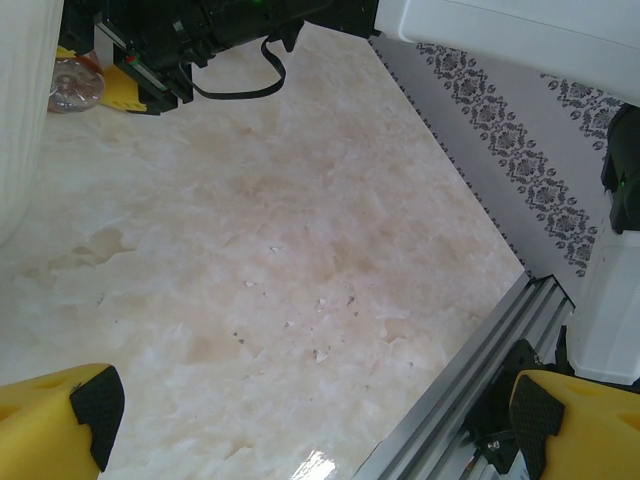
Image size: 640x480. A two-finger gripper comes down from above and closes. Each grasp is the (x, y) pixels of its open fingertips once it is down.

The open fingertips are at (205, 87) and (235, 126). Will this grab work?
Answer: No

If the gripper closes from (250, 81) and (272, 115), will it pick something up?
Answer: Yes

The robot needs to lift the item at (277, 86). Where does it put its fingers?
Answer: [[247, 89], [260, 109]]

